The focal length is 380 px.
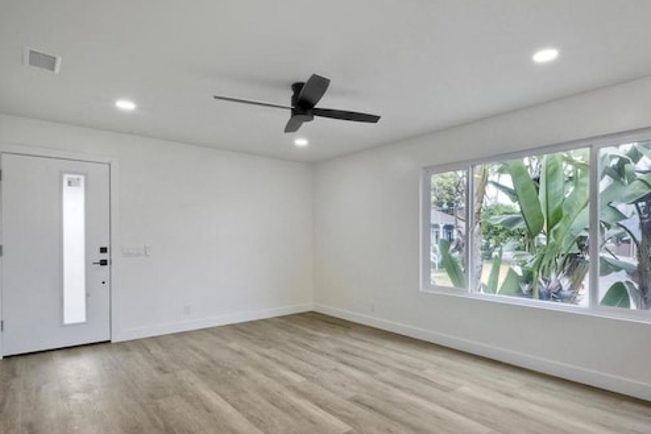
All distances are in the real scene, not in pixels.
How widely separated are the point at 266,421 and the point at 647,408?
2.97 meters

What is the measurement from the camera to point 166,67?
3160 millimetres

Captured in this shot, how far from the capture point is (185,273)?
5.48 metres

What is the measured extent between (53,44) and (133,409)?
8.96ft

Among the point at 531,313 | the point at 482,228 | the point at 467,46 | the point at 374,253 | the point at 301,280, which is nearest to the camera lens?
the point at 467,46

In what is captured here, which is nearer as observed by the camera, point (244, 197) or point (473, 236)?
point (473, 236)

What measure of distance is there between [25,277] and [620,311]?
610 centimetres

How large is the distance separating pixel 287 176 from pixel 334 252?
5.04 ft

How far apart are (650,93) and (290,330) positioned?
188 inches

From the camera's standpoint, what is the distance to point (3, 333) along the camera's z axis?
4300mm

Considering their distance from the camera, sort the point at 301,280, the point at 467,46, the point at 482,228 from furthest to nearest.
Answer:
the point at 301,280 → the point at 482,228 → the point at 467,46

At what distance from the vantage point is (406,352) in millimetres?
4220

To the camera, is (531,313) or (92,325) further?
(92,325)

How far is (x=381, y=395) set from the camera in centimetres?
310

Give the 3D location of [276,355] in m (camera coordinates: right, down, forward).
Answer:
(-0.55, 1.58, 4.24)

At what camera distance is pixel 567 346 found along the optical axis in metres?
3.34

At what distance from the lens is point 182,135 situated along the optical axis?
5.13m

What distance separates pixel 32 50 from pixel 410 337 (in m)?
4.69

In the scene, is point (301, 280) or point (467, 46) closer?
point (467, 46)

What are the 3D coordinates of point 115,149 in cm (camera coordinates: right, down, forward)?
(-265, -84, 507)

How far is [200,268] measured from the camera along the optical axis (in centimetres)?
562

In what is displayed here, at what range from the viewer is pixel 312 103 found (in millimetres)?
3215

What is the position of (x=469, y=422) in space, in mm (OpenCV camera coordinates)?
(1052, 1496, 2568)
